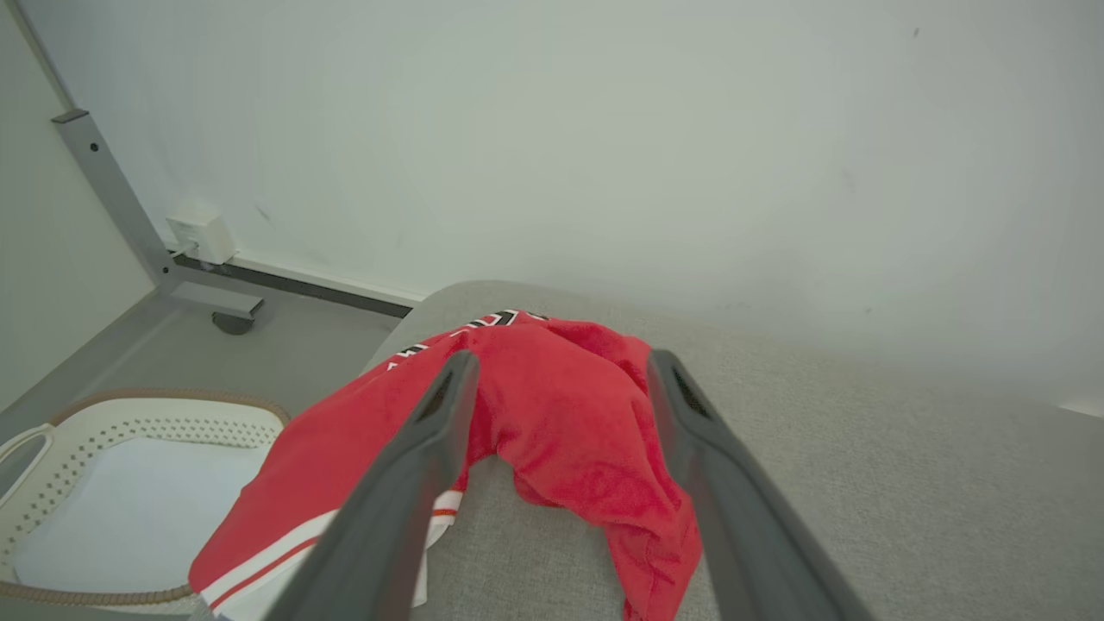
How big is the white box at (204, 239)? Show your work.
Actual size ≈ 12.5 cm
Edge pixels: (185, 202), (218, 264)
Size in the image = sqrt((218 - 185)^2 + (264 - 202)^2) = 70 px
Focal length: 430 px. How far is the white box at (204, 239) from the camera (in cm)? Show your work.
Depth = focal length * actual size / size in the image = 430 * 12.5 / 70 = 76.8 cm
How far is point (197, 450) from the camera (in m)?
0.538
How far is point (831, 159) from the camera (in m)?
0.495
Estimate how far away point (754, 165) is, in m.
0.518
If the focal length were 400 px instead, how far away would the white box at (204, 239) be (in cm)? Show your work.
Depth = focal length * actual size / size in the image = 400 * 12.5 / 70 = 71.4 cm
